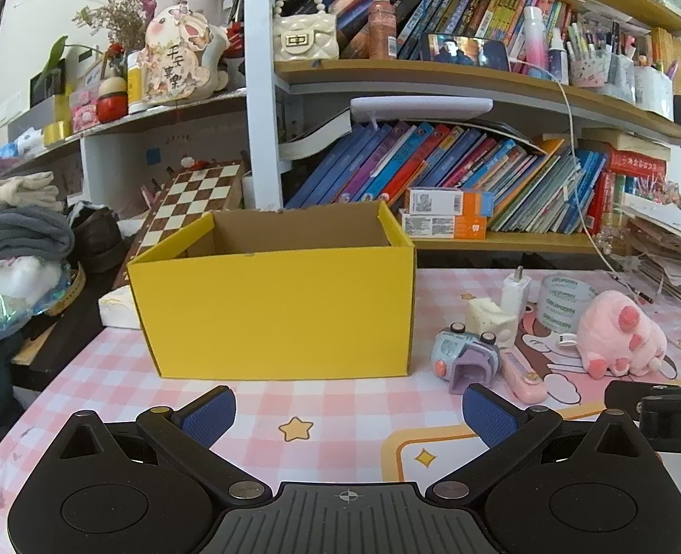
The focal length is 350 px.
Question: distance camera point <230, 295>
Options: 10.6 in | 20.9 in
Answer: 10.6 in

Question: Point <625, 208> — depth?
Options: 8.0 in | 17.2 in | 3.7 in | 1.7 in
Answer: 17.2 in

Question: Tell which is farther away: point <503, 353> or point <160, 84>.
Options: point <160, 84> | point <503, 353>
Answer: point <160, 84>

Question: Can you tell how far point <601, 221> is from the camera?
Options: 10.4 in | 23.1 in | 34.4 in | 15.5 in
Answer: 23.1 in

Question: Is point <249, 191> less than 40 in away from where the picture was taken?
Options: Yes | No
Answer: Yes

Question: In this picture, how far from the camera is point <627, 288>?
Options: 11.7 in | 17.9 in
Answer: 17.9 in

